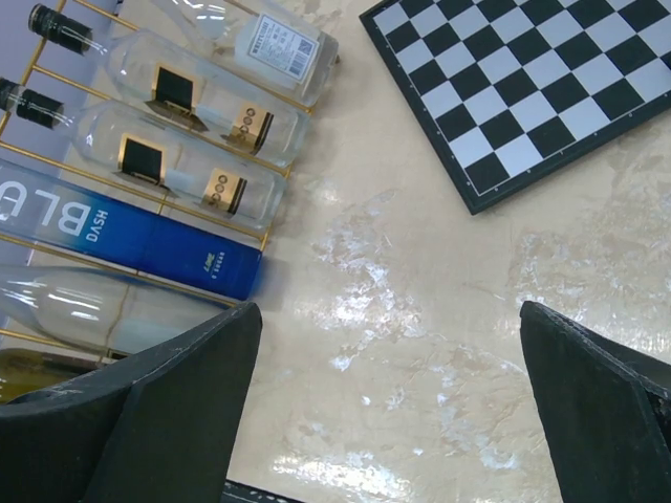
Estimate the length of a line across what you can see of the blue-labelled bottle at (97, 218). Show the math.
Physical size ≈ 5.9 cm
Opposite edges: (85, 254), (105, 196)
Size in pixels = √((105 - 85)² + (254 - 196)²) = 61 px
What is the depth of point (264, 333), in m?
0.519
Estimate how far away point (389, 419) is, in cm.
44.7
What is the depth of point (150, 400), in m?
0.085
